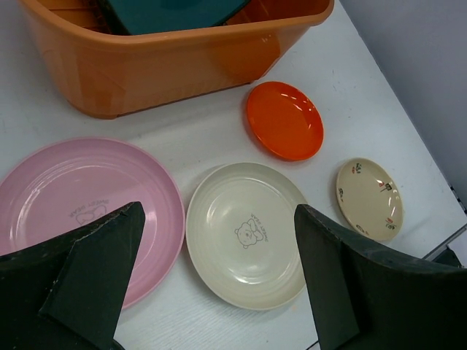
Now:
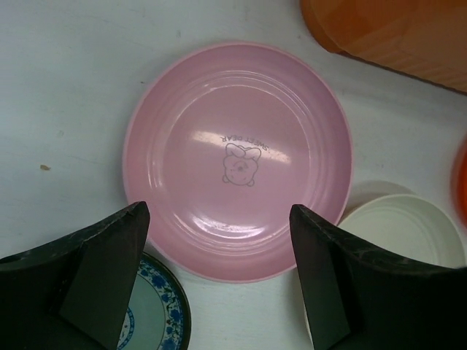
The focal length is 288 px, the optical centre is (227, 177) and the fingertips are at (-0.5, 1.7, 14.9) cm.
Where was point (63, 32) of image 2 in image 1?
out of view
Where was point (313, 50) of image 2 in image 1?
[102, 124]
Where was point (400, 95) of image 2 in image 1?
[180, 114]
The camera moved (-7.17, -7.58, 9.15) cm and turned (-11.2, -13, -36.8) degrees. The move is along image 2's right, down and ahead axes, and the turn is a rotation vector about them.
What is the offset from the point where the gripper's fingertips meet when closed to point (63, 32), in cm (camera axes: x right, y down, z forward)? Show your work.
In image 1: out of view, so can't triangulate
Estimated depth ~ 21.6 cm
Right of the camera ~ -12.6 cm
Down from the camera ~ -11.1 cm
Offset = (right, down, depth) - fingertips = (-12.6, -11.1, 21.6) - (-0.5, 1.7, 14.9) = (-12.1, -12.8, 6.7) cm
Would closing now pinch that exact spot? no
